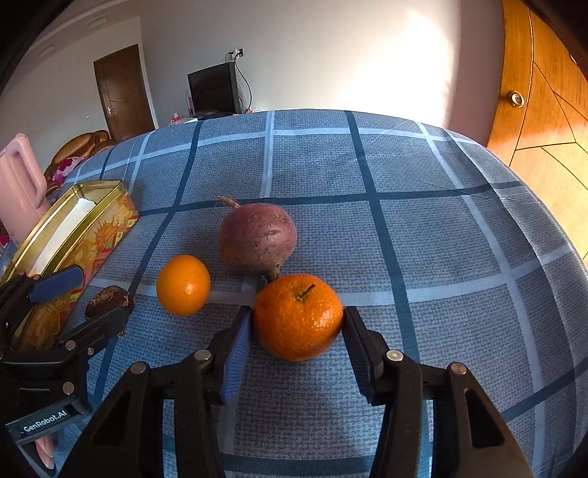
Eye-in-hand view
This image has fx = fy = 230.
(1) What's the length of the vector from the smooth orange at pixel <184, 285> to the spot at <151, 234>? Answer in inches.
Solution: 5 in
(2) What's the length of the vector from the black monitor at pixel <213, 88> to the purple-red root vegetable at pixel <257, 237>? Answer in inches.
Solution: 76 in
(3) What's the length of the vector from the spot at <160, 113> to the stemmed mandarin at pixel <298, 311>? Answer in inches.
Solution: 169 in
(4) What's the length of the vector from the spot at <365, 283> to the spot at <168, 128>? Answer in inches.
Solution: 14 in
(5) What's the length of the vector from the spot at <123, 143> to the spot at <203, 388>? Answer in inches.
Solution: 17 in
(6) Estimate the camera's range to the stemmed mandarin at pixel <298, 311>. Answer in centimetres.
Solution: 10 cm
